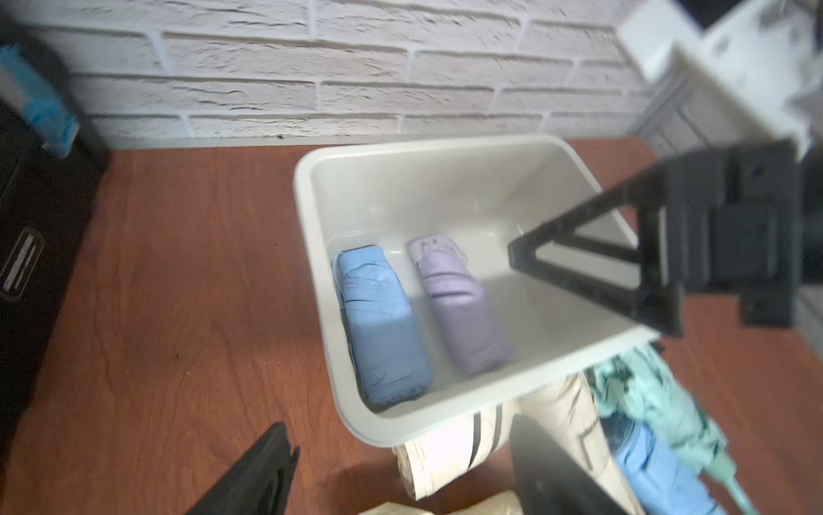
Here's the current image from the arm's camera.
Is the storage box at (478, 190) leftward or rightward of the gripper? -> right
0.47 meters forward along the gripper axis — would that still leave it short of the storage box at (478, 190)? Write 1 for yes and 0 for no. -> 0
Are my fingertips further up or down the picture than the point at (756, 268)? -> down
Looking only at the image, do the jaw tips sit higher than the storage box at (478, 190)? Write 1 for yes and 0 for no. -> 0
